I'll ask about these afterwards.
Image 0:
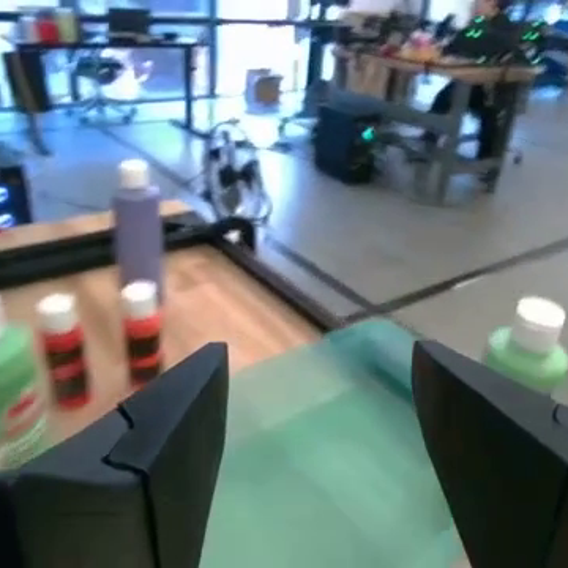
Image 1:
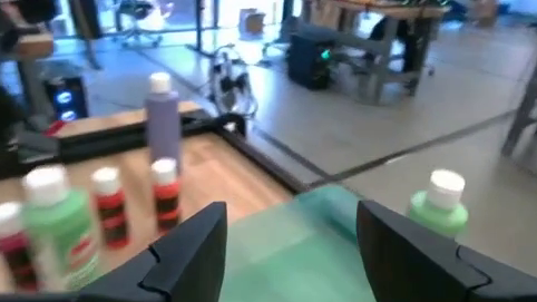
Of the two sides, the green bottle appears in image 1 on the right.
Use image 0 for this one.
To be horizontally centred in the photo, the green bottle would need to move left.
